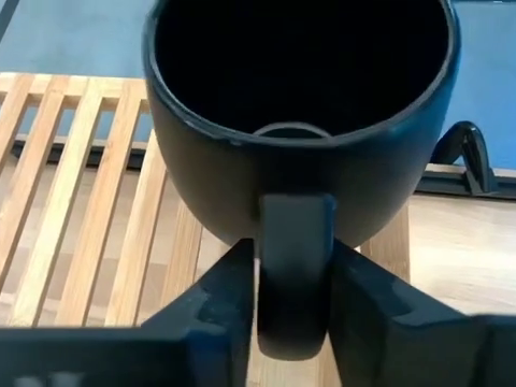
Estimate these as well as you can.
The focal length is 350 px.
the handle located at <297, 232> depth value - 85 millimetres.
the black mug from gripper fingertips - 76 millimetres.
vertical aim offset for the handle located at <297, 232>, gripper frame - Up 17 millimetres.
